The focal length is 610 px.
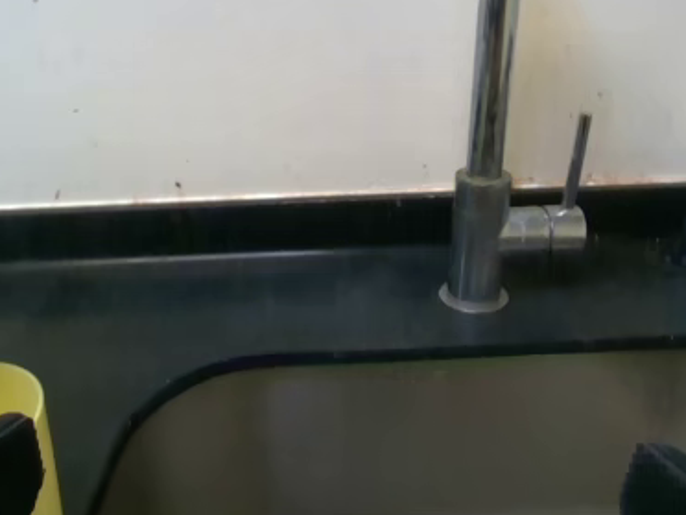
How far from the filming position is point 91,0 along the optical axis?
41.5 cm

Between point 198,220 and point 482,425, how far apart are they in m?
0.261

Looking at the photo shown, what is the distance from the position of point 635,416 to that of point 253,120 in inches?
12.96

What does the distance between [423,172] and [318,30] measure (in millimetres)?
134

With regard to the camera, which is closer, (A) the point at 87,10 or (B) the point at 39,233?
(A) the point at 87,10

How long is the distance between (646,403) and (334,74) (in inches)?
11.92

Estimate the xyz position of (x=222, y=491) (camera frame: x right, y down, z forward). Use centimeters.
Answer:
(-6.7, 12.9, 33.2)

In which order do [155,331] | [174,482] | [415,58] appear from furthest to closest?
[415,58] → [155,331] → [174,482]

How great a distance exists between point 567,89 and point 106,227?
37.2 centimetres

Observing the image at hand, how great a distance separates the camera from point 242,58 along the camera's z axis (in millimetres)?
435

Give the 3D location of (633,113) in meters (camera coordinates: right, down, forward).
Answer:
(0.222, -0.110, 0.463)

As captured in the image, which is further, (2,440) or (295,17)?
(295,17)

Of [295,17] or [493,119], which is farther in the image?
[295,17]

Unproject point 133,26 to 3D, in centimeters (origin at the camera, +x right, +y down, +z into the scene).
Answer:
(-14.9, -16.4, 42.3)

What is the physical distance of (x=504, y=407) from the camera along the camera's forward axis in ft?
1.212

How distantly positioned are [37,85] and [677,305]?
47.6 cm

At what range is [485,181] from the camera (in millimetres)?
373

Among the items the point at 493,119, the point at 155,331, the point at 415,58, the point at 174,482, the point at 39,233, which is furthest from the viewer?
the point at 39,233

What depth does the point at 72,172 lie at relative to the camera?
1.545 ft

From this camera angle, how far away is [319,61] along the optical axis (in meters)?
0.437

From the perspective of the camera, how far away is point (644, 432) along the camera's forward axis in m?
0.378

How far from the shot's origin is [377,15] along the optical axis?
0.424 metres

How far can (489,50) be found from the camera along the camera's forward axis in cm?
34.9
